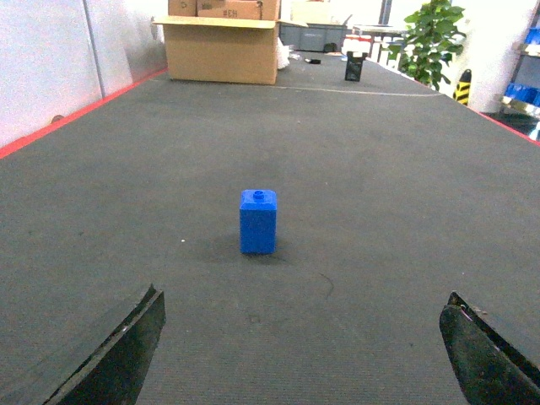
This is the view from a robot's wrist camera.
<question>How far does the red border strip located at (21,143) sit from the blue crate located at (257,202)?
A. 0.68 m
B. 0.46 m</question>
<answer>A</answer>
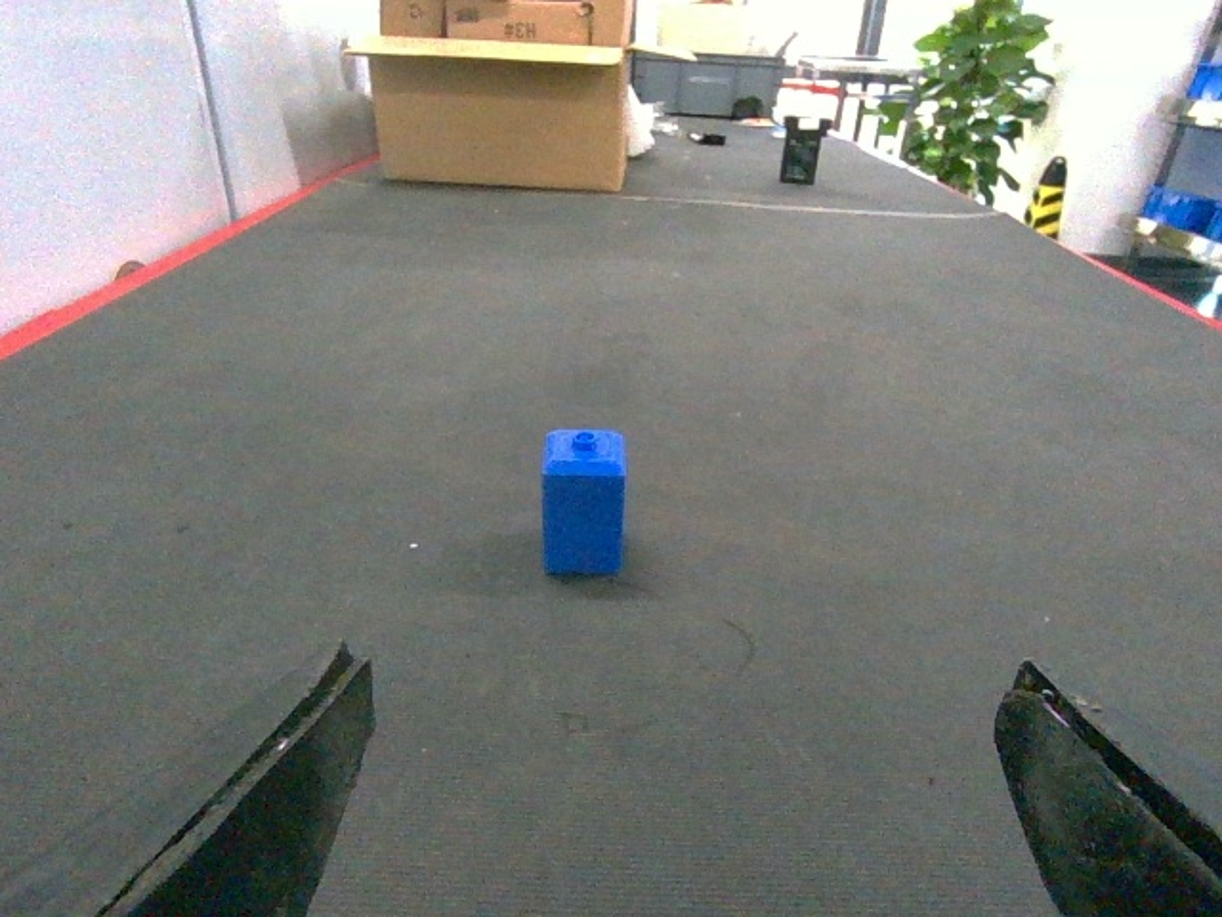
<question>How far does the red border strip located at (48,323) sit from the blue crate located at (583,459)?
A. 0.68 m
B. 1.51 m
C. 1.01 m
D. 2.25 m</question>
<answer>A</answer>
